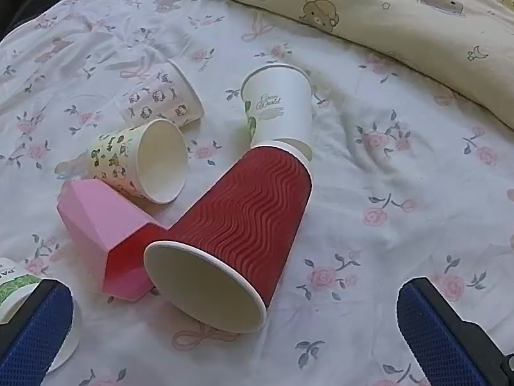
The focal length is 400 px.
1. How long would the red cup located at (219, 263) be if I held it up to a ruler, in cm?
roughly 13.2cm
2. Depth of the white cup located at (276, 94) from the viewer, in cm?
roughly 33.9cm
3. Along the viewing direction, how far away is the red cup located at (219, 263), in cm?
roughly 20.6cm
